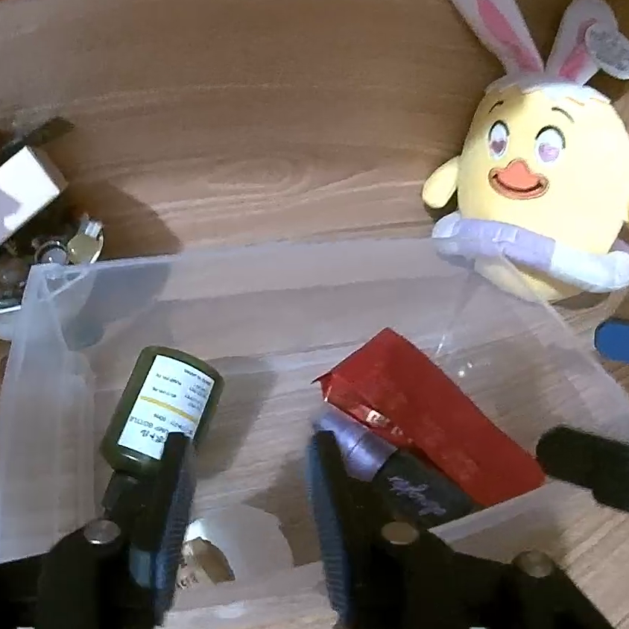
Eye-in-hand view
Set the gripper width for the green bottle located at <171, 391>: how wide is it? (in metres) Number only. 0.038
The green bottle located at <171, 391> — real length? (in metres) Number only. 0.055
